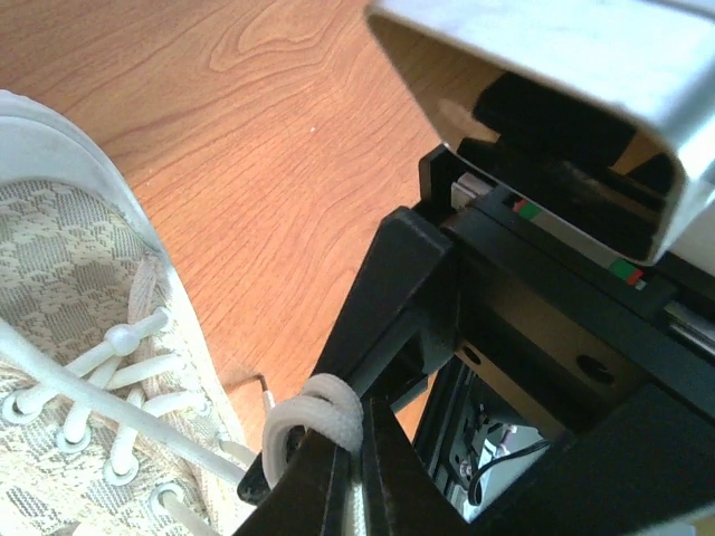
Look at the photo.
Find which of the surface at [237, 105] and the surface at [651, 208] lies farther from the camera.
the surface at [237, 105]
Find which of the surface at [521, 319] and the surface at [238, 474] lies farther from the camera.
the surface at [238, 474]
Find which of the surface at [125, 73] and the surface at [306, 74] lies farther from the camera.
the surface at [306, 74]
